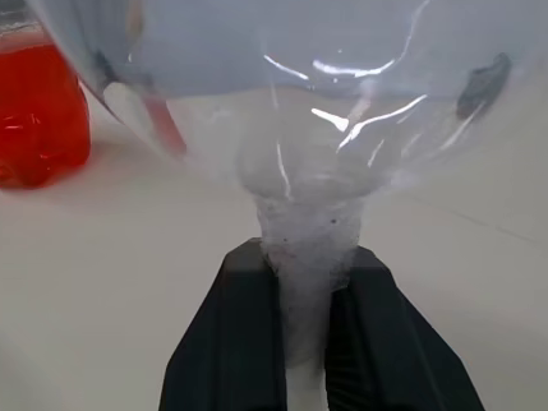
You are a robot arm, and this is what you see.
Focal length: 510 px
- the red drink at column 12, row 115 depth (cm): 25.4
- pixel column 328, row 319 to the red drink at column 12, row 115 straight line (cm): 23.6
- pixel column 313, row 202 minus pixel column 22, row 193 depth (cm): -21.0
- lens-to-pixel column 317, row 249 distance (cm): 7.5
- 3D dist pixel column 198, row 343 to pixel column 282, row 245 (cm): 1.9
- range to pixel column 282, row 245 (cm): 7.5
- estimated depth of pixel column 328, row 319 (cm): 8.0
